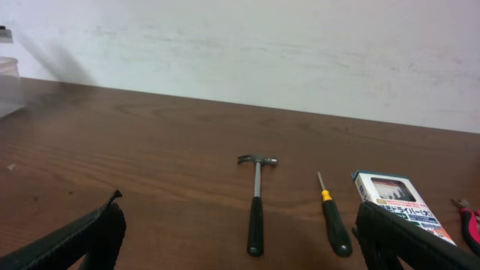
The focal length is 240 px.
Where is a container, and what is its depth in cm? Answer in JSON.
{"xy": [12, 102], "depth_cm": 49.5}
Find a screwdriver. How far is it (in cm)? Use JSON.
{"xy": [339, 238], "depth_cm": 27.9}
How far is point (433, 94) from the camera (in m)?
0.55
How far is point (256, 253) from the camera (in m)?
0.26
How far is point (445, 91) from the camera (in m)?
0.54
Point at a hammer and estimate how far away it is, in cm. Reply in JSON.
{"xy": [259, 160], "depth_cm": 41.0}
